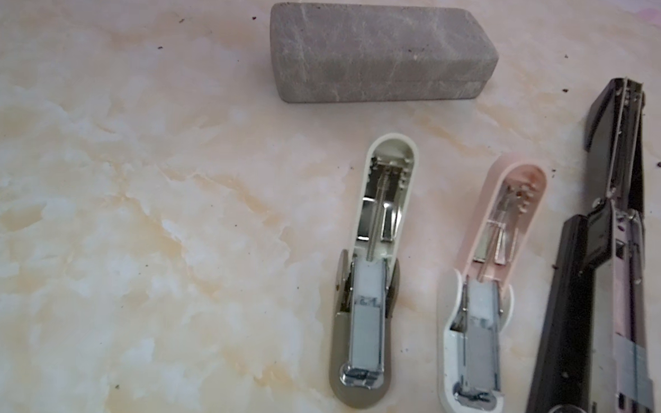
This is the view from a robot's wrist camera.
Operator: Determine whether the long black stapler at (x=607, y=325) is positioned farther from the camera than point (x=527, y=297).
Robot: no
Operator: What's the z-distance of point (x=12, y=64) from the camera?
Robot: approx. 26.5 centimetres
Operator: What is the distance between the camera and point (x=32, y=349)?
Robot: approx. 15.5 centimetres
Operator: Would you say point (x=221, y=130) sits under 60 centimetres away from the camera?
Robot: yes
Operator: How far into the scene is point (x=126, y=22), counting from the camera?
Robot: approx. 31.2 centimetres
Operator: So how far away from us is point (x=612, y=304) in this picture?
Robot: approx. 17.3 centimetres
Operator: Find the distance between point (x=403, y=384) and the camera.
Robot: approx. 16.6 centimetres
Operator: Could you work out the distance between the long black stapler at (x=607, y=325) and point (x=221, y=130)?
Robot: approx. 23.4 centimetres
